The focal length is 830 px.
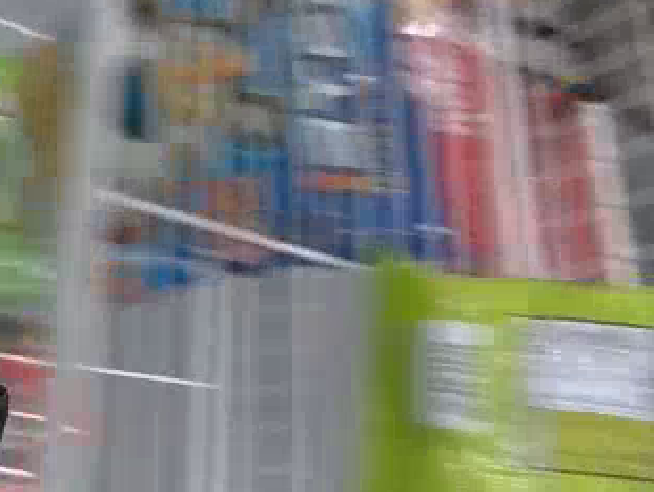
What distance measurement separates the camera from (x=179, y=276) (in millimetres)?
492

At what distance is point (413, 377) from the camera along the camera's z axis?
320mm

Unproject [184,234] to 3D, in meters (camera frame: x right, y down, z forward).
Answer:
(-0.080, -0.007, 0.470)

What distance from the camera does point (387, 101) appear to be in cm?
45.6

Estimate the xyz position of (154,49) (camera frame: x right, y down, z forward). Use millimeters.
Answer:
(-105, -120, 496)

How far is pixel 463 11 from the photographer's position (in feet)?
1.60

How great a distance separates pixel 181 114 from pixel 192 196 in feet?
0.17

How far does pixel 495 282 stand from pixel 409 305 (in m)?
0.04

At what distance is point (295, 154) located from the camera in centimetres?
44.3

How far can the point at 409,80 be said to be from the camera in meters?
0.46

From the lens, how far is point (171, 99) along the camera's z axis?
482 mm

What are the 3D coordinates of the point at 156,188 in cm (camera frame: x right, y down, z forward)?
(-9.8, -3.4, 47.6)

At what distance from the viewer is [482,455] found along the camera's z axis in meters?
0.31

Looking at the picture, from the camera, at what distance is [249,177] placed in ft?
1.48
